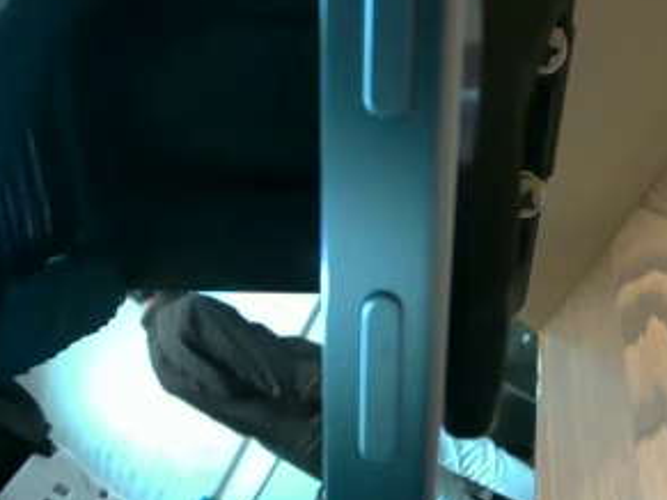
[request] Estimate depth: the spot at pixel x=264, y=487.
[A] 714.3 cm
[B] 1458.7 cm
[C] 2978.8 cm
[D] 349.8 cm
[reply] [D] 349.8 cm
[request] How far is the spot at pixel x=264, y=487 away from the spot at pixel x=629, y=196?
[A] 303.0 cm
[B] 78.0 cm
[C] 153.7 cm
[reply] [A] 303.0 cm
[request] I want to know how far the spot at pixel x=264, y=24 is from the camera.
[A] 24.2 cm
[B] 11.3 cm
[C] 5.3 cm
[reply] [B] 11.3 cm
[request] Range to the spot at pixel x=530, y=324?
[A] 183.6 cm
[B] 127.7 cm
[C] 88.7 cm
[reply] [C] 88.7 cm
